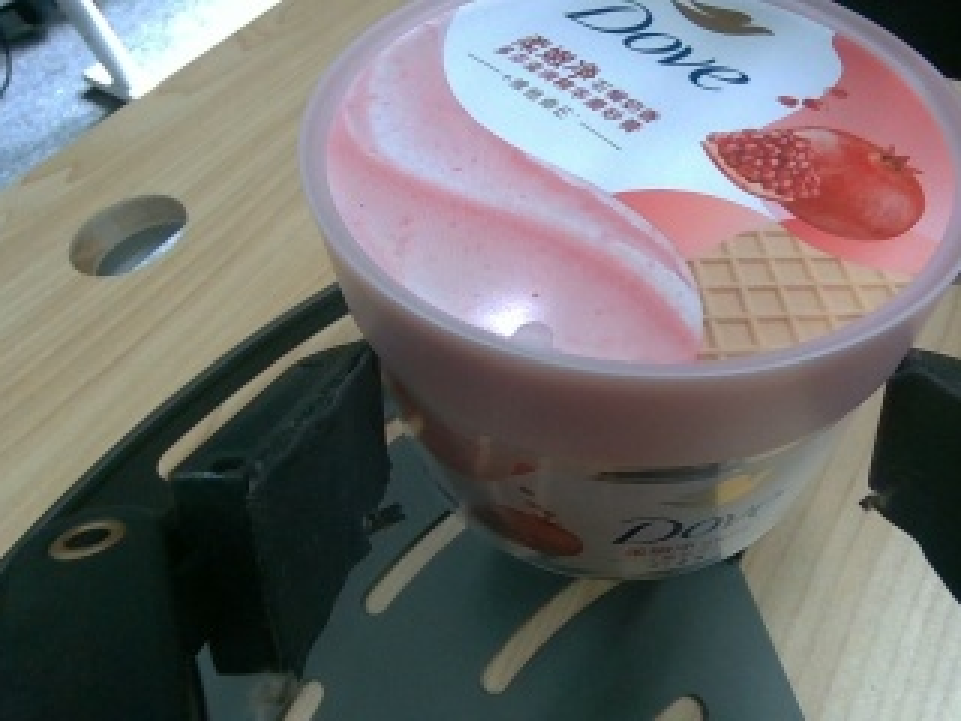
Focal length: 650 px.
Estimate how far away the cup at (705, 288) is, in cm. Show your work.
True size ≈ 6.7 cm
Endpoints: (343, 288), (944, 288)
Size in the image = 944 − 343 = 601 px
Depth = focal length × true size / size in the image = 650 × 6.7 / 601 = 7.2 cm
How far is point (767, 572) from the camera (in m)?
0.18
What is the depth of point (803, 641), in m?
0.17
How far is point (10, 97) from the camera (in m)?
1.48
